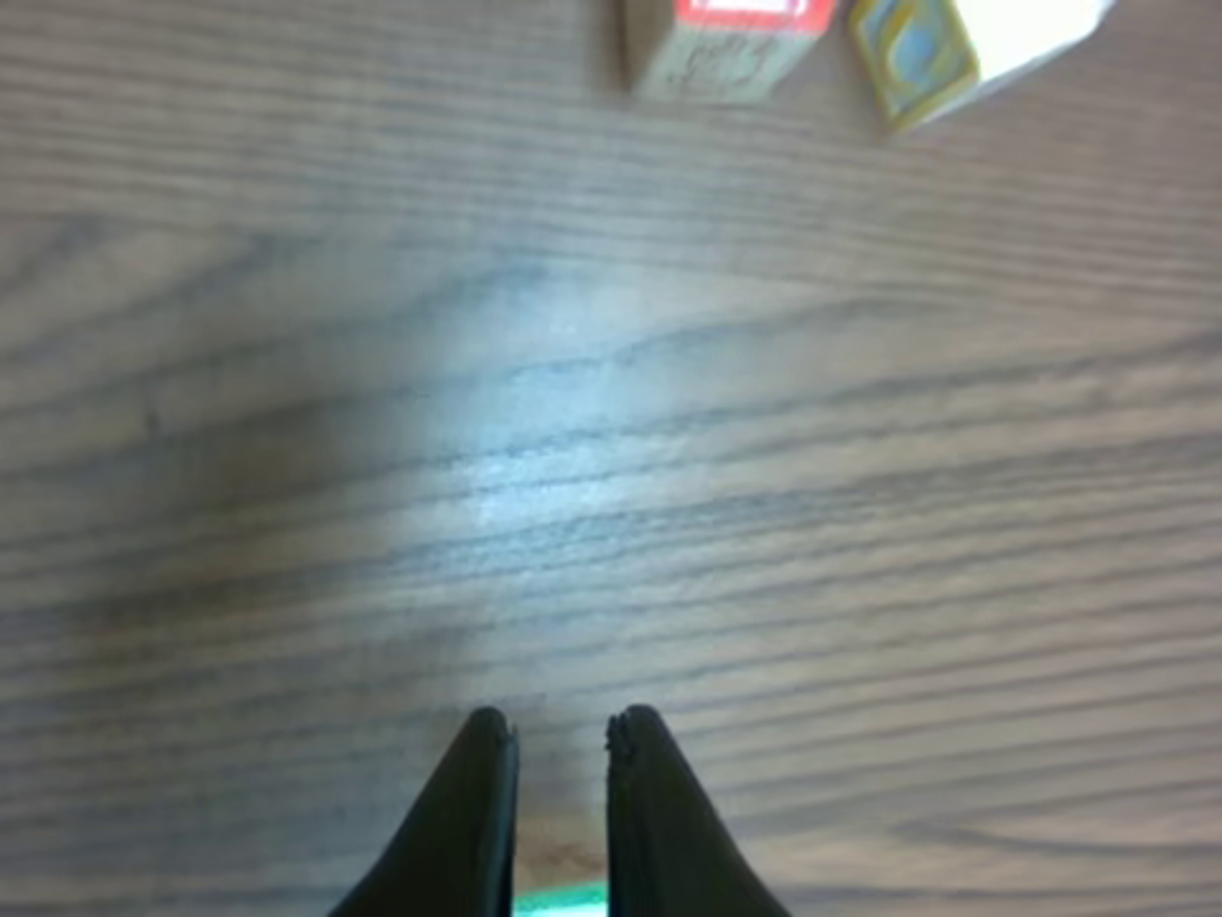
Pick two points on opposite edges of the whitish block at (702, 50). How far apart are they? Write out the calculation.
True size ≈ 3.5 cm
Edge pixels: (627, 50), (805, 50)
Apparent size = 805 - 627 = 178 px
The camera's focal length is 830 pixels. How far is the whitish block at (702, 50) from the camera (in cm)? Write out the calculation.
Depth = focal length · true size / apparent size = 830 · 3.5 / 178 = 16.3 cm
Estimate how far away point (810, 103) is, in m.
0.185
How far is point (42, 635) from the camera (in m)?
0.150
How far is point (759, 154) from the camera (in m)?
0.182
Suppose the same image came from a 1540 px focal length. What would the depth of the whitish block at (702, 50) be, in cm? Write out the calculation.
Depth = focal length · true size / apparent size = 1540 · 3.5 / 178 = 30.3 cm
